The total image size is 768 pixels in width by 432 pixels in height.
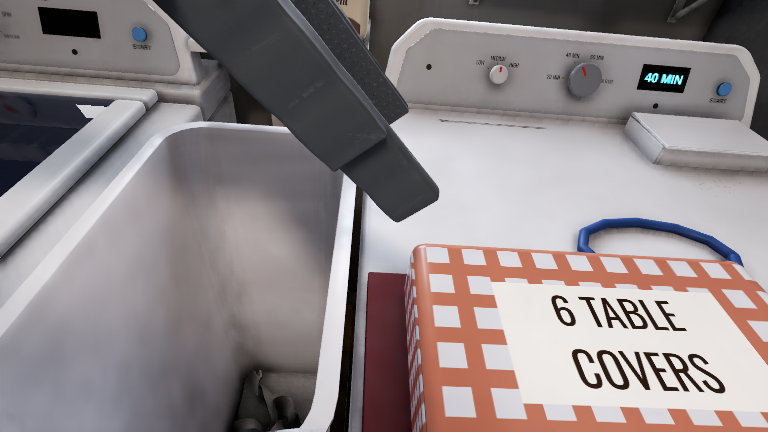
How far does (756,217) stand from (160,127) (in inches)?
32.78

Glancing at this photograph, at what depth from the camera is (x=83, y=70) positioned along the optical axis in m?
0.676

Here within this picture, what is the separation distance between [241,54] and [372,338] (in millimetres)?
241

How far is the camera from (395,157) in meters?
0.153

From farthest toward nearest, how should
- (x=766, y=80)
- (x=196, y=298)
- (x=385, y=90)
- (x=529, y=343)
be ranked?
(x=766, y=80)
(x=196, y=298)
(x=529, y=343)
(x=385, y=90)

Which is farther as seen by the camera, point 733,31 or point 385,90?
point 733,31

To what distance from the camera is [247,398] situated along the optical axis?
848 millimetres

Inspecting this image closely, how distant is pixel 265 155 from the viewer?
0.558 meters

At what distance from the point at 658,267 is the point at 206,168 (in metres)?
0.539

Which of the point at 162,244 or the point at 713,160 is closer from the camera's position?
the point at 162,244

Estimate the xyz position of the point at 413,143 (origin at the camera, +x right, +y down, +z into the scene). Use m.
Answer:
(0.043, -0.105, 0.584)

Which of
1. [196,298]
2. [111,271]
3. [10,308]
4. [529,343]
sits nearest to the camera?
[529,343]

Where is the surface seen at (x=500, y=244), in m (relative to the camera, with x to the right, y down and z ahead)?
(0.126, 0.031, 0.434)

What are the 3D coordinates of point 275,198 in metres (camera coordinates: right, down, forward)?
(-0.163, -0.026, 0.604)

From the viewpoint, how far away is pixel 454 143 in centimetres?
59.3

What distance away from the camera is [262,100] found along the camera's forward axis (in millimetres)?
124

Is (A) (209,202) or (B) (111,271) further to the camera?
(A) (209,202)

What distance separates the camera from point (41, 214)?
1.441ft

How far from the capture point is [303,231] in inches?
25.40

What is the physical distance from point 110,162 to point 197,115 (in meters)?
0.174

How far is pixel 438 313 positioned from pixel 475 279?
4.2 cm

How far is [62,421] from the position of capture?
1.147 ft

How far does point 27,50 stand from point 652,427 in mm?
937
